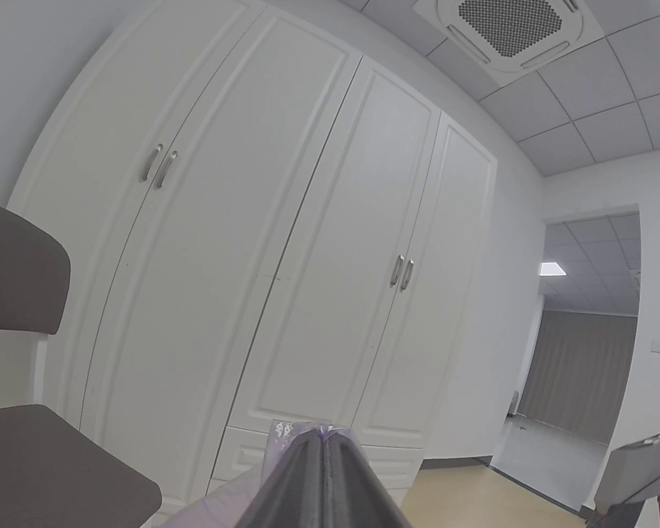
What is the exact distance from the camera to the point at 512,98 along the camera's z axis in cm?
188.0

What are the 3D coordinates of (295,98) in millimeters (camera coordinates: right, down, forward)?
(-105, -526, 807)

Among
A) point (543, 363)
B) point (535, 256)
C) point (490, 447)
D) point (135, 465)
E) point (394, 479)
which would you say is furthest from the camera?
point (543, 363)

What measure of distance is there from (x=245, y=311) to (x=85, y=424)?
0.56 metres

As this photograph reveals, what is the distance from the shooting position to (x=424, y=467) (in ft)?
5.30

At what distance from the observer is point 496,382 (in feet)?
6.46

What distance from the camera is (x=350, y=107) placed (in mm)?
884

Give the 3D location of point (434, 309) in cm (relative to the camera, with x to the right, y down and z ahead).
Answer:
(38.7, 16.4, 97.4)

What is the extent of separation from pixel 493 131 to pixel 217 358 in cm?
272.4

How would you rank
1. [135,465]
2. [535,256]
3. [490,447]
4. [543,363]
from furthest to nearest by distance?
[543,363]
[535,256]
[490,447]
[135,465]

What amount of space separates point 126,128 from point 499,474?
318.4 centimetres

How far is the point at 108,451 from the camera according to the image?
1.681 feet

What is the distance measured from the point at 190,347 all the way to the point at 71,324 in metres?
0.33

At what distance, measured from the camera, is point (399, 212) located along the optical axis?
3.062 feet

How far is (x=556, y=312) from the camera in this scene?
547.8cm

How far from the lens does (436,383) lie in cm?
96.5

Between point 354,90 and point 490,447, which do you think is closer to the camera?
point 354,90

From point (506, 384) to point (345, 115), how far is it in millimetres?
2435

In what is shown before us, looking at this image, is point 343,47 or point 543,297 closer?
point 343,47

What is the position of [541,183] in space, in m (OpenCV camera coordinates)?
(2.234, -0.904, 2.473)

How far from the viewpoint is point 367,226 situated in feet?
2.88

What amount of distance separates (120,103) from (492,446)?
10.647 ft

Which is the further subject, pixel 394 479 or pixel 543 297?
pixel 543 297
